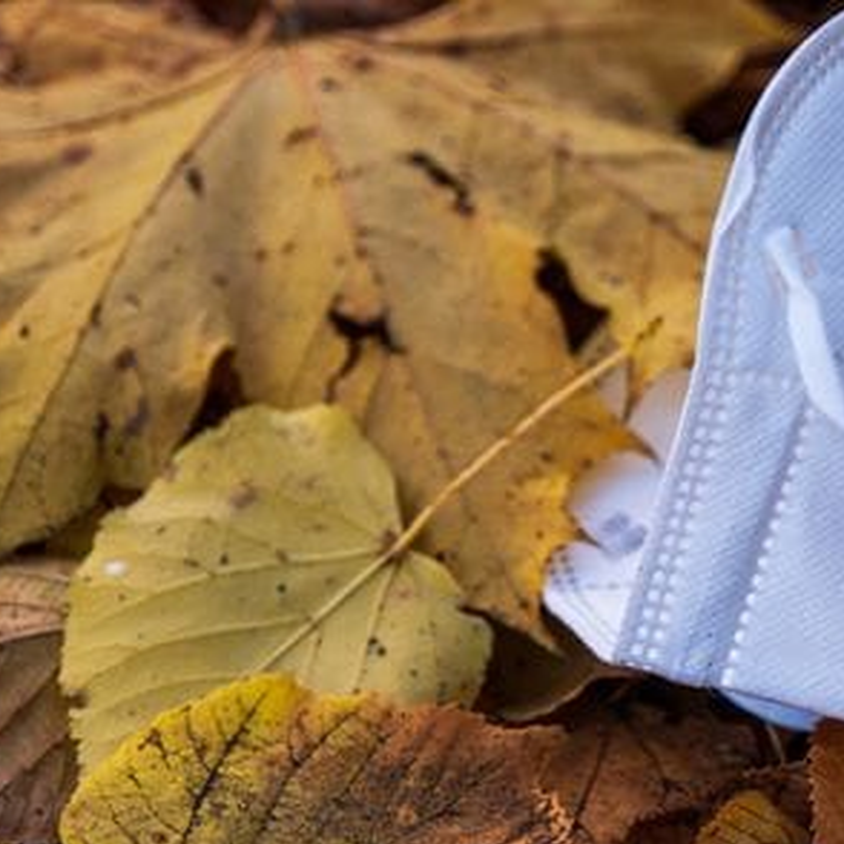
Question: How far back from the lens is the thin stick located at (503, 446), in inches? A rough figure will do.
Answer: 23 in

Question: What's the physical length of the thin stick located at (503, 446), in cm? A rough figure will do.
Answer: 7 cm

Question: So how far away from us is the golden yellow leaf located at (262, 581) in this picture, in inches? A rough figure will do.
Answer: 22 in

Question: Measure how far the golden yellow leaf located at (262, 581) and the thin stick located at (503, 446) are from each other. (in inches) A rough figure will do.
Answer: 2 in

